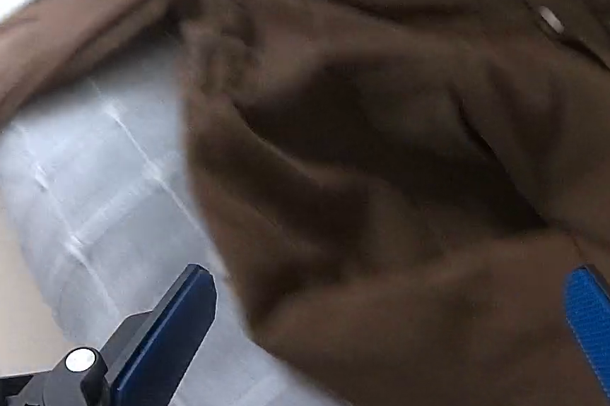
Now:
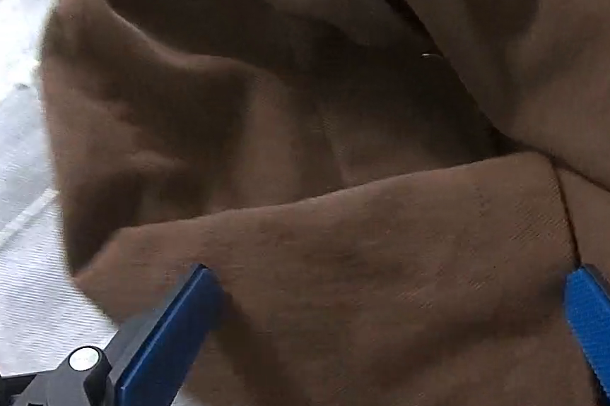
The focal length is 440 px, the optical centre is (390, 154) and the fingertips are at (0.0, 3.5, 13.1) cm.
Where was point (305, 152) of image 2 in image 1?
[412, 235]
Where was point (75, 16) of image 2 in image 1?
[222, 140]
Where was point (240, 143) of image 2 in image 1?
[365, 232]
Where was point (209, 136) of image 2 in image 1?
[342, 228]
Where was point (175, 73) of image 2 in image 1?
[310, 182]
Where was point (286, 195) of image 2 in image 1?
[405, 266]
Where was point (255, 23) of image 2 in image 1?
[365, 141]
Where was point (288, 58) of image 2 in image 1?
[392, 166]
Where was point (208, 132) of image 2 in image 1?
[341, 225]
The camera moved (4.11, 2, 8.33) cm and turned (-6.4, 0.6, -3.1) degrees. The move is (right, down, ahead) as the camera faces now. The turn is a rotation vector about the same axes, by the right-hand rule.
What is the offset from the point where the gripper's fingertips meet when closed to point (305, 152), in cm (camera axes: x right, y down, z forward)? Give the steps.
In image 1: (412, 235)
Lens distortion: small
Without the rotation = (412, 235) rotated by (6.4, -0.6, 3.1) degrees = (404, 186)
Parallax in x = 404 − 305 = 99 px
Pixels from centre = 404 − 390 = 14 px
Depth = (focal length × move right − pixels from centre × move ahead) ÷ parallax = (440 × 4.11 − 14 × 8.33) ÷ 99 = (1808.4 − 116.62) ÷ 99 = 1691.78 ÷ 99 = 17.1 cm
Right of the camera = (x − centre x) × depth ÷ focal length = (305 − 390) × 17.1 ÷ 440 = -3.3 cm
Down from the camera = (y − centre y) × depth ÷ focal length = (152 − 154) × 17.1 ÷ 440 = -0.1 cm
From the fingertips = (right, down, depth) − fingertips = (-3.3, -0.1, 17.1) − (0.0, 3.5, 13.1) = (-3.3, -3.6, 4.0) cm
If I closed now, would that point be between the fingertips? no
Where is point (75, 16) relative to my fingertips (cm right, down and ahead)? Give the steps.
In image 1: (222, 140)
Lens distortion: too large to triangulate
Estimated depth ≈ 15.4 cm
Right of the camera ≈ -14.2 cm
Down from the camera ≈ -6.3 cm
From the fingertips = (right, down, depth) − fingertips = (-14.2, -6.3, 15.4) − (0.0, 3.5, 13.1) = (-14.2, -9.8, 2.3) cm
If I closed now, would that point be between the fingertips? no
